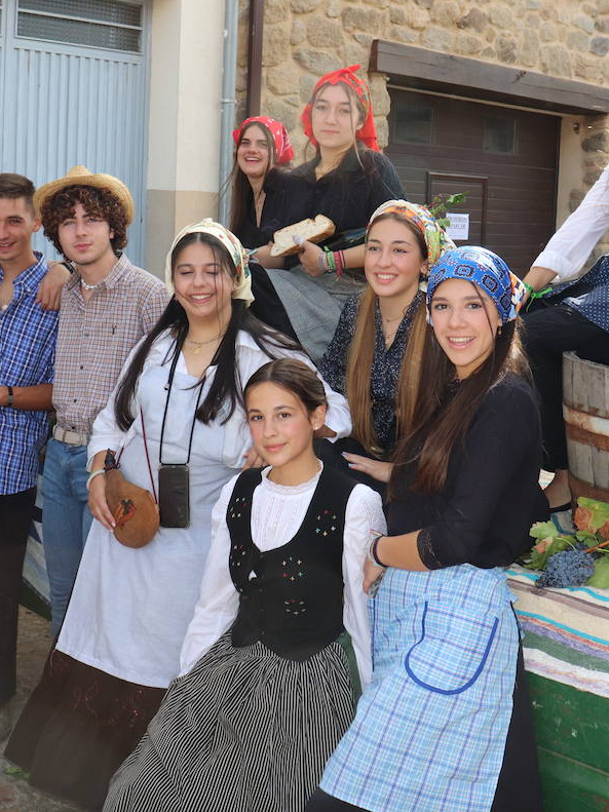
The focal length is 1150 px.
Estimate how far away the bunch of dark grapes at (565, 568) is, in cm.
271.7
